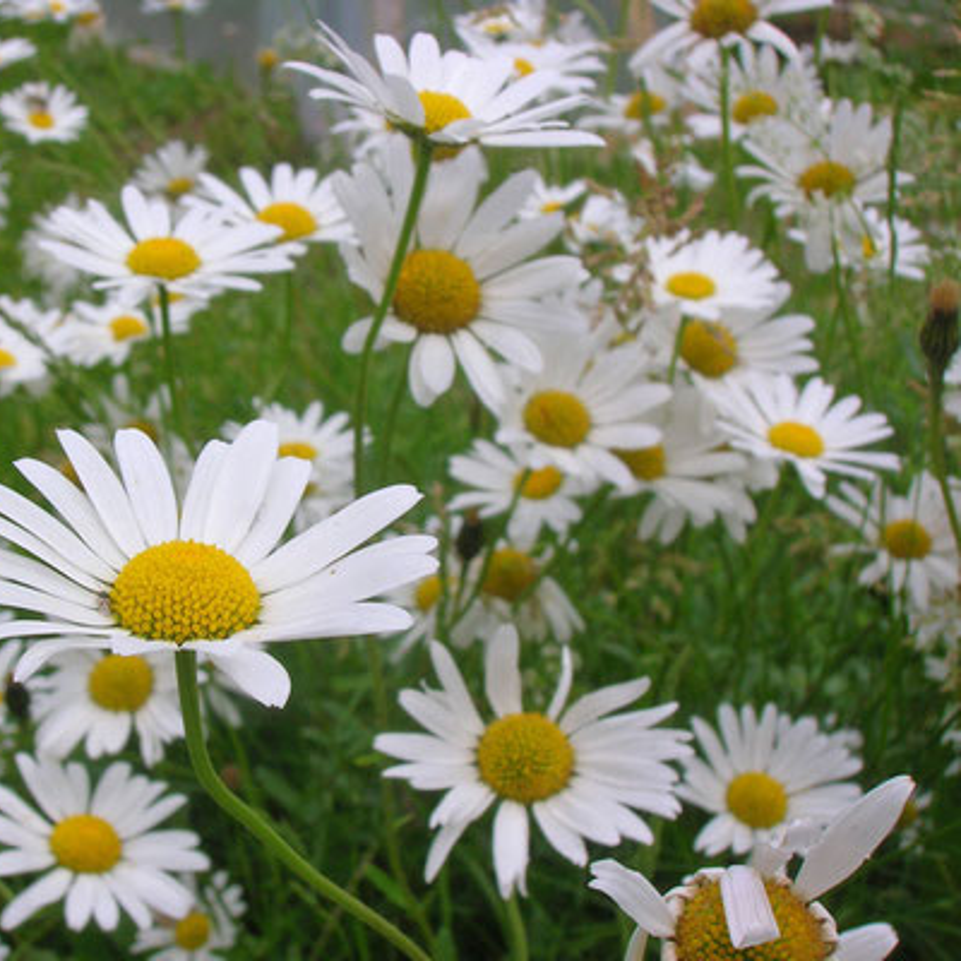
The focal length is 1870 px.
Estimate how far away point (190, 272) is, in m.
0.337
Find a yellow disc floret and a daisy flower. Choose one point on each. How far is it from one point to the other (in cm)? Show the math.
Yellow disc floret: pixel (183, 594), depth ≈ 22.2 cm
Daisy flower: pixel (183, 556), depth ≈ 23.1 cm
Gap across the image ≈ 0.4 cm
Depth gap = 23.1 - 22.2 = 0.9 cm
Total distance = sqrt(gap across the image^2 + depth gap^2) = sqrt(0.4^2 + 0.9^2) = 1.0 cm
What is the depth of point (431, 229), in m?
0.302
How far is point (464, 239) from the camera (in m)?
0.302
